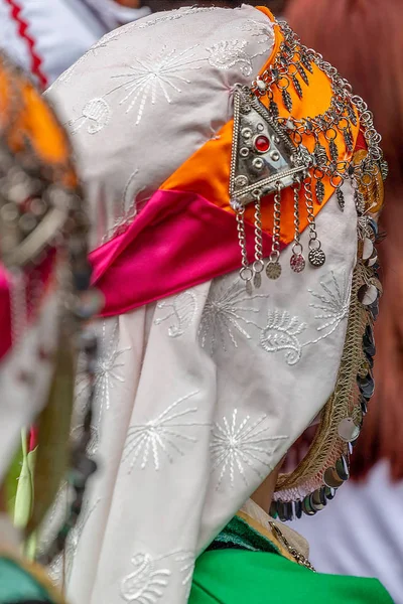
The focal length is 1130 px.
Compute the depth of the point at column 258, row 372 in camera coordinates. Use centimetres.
70
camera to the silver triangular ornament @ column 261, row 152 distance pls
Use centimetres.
69
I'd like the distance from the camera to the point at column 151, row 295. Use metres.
0.68
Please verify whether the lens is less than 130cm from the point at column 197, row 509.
Yes.
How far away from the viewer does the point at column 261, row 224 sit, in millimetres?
696
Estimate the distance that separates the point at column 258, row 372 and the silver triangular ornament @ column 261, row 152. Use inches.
5
